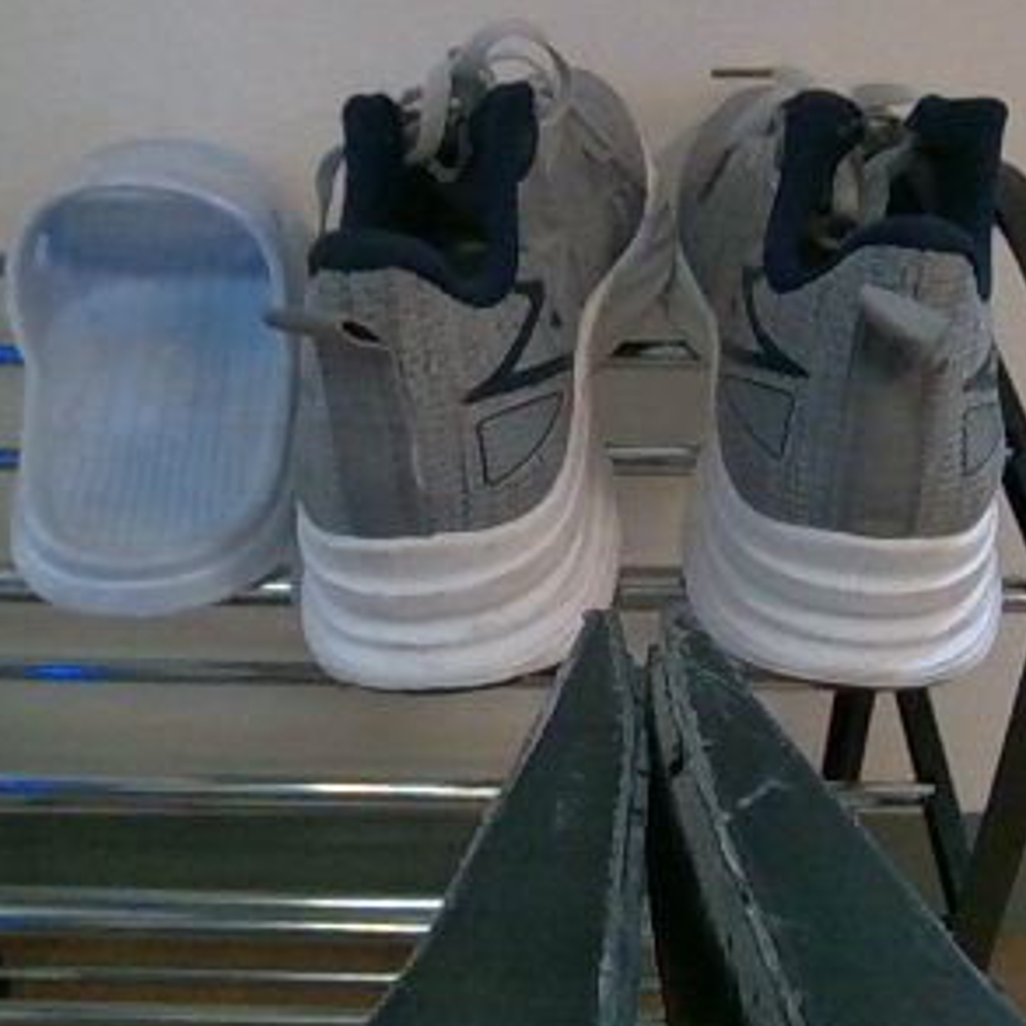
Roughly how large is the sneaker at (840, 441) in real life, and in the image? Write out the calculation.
Physical span ≈ 14.9 cm
Opposite edges: (840, 96), (840, 684)
Span in pixels = 684 − 96 = 588 px
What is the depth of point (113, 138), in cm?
51.0
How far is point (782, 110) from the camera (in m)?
0.380
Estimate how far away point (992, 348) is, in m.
0.314
